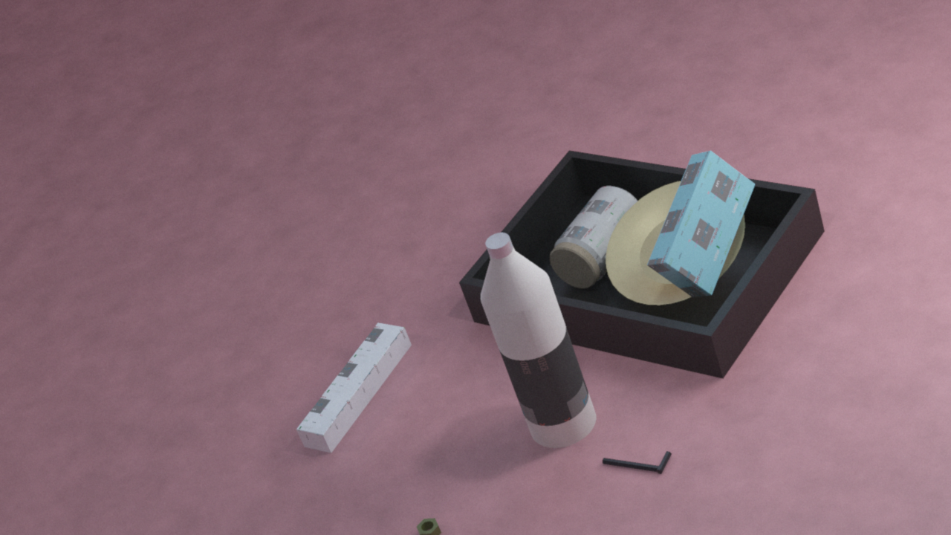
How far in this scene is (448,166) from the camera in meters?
3.035

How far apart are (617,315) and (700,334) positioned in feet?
0.411

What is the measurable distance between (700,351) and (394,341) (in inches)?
17.72

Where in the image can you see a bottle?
[536,347]

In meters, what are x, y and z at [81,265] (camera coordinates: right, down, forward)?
(-0.632, -0.003, 3.117)

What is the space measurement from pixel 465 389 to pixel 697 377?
32.0cm

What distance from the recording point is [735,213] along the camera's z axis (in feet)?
8.392

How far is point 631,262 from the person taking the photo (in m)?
2.653

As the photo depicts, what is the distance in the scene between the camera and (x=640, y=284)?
2.621 m

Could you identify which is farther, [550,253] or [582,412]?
[550,253]

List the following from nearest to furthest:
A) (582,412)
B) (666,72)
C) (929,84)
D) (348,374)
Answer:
(582,412) → (348,374) → (929,84) → (666,72)

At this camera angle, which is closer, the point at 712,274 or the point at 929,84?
the point at 712,274

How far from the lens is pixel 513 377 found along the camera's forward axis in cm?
242.5

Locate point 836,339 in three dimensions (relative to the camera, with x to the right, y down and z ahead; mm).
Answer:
(461, 93, 2487)

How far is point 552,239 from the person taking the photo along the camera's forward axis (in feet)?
9.225

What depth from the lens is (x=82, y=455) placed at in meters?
2.745

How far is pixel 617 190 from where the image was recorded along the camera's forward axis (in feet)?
8.935

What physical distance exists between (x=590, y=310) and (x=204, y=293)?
0.695 metres

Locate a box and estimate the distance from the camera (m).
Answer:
[701, 224], 2.525 m
